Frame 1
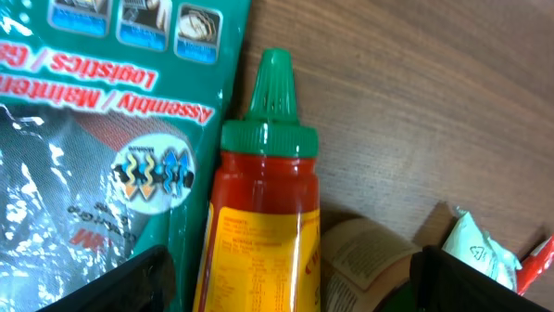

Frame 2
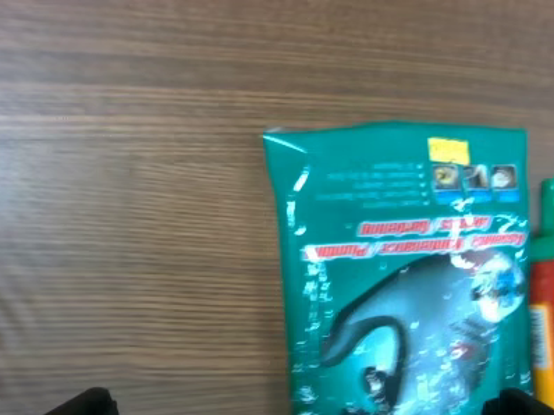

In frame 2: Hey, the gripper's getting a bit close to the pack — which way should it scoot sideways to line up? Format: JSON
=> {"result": "right"}
